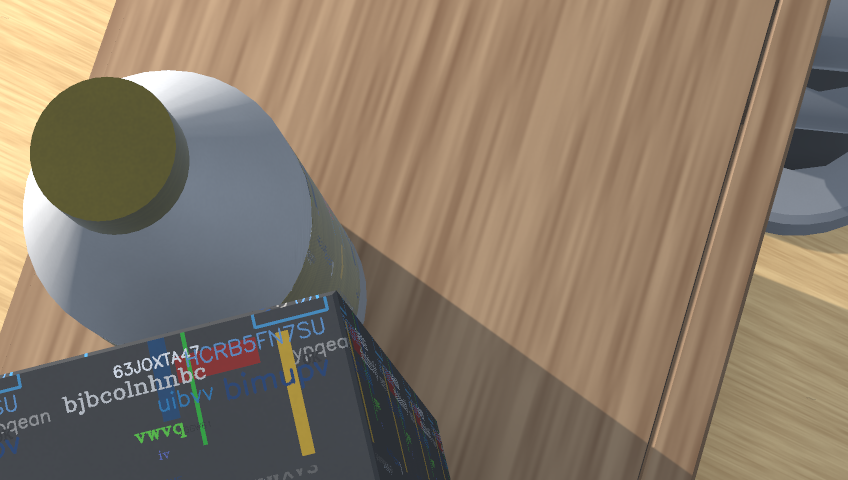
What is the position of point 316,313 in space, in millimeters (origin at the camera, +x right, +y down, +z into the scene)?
(-19, 13, 365)

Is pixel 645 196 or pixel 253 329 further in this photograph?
pixel 645 196

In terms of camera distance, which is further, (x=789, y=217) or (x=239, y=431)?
(x=789, y=217)

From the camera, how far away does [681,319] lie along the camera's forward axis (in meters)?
0.561

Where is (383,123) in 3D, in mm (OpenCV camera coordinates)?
(-12, -33, 581)

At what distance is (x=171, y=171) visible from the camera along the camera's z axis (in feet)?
1.327

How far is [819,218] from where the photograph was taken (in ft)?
3.341

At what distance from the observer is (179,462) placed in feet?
1.186

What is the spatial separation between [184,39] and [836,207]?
0.509 metres

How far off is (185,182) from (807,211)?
0.648m

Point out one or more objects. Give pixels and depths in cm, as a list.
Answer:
- bottle [175,208]: 42.3 cm

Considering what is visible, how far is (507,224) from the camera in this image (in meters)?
0.571

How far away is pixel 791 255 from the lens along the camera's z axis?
3.442ft

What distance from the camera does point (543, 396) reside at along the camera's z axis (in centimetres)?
56.0

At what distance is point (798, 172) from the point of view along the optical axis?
1022 mm

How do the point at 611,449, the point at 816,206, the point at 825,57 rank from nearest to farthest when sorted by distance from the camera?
the point at 611,449, the point at 825,57, the point at 816,206

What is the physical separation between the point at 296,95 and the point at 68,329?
94 millimetres

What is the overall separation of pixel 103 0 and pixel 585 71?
0.588m
